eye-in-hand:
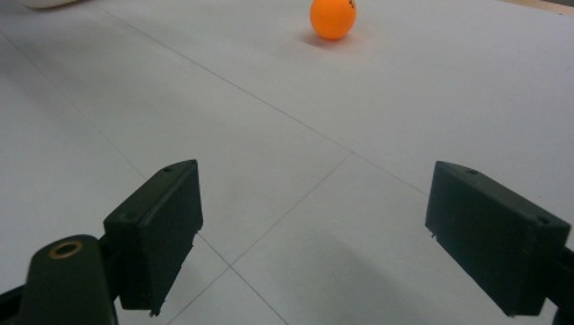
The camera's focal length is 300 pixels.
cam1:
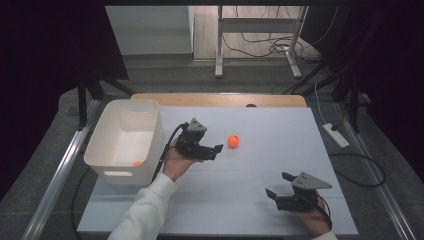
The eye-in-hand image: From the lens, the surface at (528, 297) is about 6.4 cm away.
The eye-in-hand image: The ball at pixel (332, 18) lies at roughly 24.3 cm from the camera.
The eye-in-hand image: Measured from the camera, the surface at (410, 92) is 21.3 cm away.
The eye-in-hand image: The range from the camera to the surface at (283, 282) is 12.5 cm.
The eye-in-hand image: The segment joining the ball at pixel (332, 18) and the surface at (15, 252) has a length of 25.3 cm.
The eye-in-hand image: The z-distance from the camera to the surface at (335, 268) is 12.8 cm.
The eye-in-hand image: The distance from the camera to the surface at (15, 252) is 13.6 cm.
